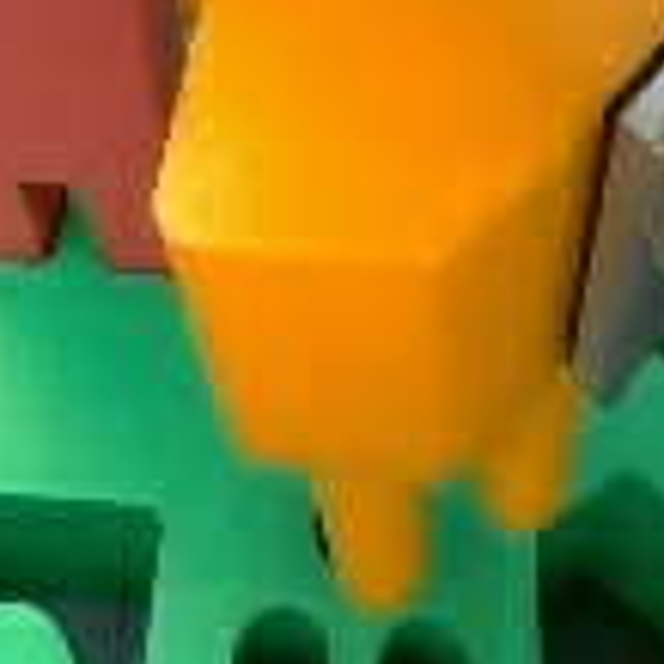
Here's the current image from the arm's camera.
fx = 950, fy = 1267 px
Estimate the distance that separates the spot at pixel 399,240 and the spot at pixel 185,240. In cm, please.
2
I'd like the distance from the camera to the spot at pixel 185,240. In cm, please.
10
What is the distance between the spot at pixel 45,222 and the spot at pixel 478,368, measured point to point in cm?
17
